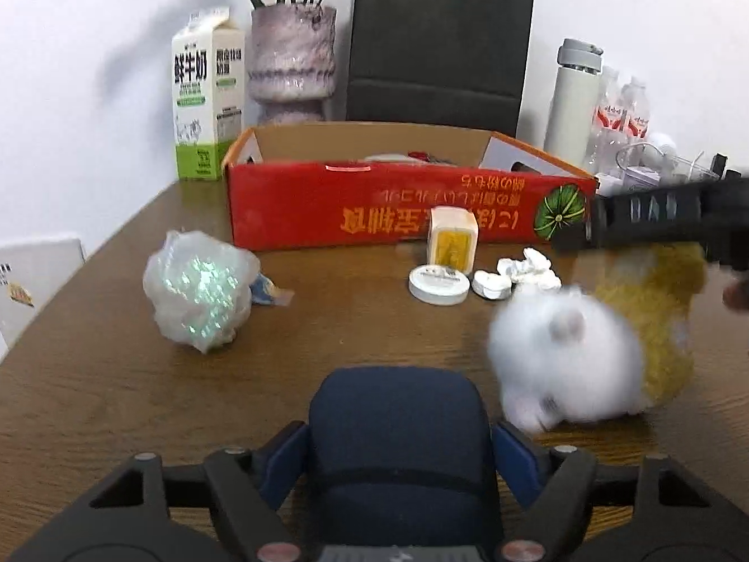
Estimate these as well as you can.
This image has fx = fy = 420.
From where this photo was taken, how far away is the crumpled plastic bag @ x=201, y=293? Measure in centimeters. Depth: 18.7 cm.
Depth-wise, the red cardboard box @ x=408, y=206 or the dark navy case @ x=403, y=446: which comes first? The closer one is the dark navy case.
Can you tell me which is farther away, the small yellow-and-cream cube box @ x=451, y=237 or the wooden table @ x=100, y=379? The small yellow-and-cream cube box, I'd say.
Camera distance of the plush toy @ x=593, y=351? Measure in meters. 0.160 m from the camera.
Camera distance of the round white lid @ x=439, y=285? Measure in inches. Somewhere near 10.8 in.
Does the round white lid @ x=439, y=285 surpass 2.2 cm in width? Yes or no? Yes
